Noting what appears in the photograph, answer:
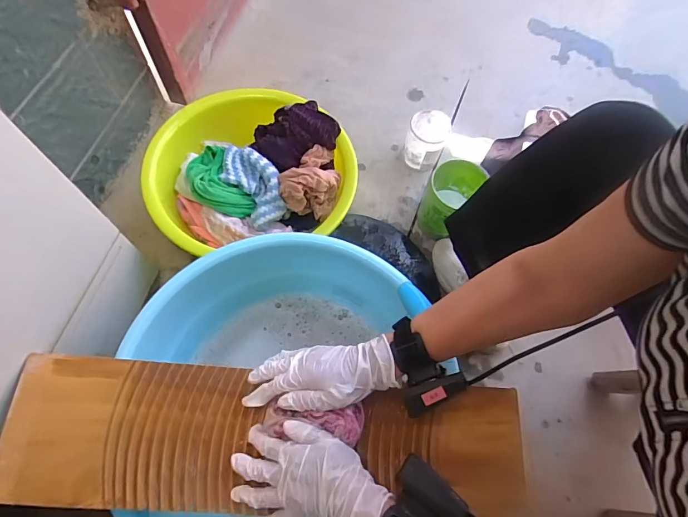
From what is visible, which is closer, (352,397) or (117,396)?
(352,397)

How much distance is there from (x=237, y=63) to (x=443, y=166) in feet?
1.763

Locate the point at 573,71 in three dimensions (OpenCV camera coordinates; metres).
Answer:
(0.602, -0.490, 1.064)

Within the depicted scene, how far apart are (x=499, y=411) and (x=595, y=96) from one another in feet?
3.001

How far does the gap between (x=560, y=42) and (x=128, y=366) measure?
1265 mm

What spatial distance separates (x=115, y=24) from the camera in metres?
0.674

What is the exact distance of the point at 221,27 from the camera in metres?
0.912

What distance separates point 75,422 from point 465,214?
58.7cm

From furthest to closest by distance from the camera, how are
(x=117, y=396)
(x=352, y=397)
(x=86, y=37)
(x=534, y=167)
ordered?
(x=86, y=37) → (x=534, y=167) → (x=117, y=396) → (x=352, y=397)

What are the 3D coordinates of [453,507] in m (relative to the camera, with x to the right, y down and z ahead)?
(0.101, 0.229, 0.374)

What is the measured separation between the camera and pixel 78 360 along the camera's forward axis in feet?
1.600

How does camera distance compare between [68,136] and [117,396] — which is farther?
[68,136]

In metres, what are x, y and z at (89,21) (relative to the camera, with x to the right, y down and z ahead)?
(-0.393, -0.366, 0.627)

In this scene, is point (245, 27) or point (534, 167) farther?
point (245, 27)

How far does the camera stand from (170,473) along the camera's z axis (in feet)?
1.469

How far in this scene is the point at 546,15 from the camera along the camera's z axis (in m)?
1.129

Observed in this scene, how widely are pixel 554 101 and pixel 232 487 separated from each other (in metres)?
1.079

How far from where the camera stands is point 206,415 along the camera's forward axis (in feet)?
1.564

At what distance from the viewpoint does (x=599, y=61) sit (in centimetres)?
107.7

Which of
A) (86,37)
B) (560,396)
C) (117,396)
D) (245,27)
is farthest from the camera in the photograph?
(245,27)

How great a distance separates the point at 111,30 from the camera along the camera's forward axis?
671 mm

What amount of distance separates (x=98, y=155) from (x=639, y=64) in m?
1.300

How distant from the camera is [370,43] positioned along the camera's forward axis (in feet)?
3.436
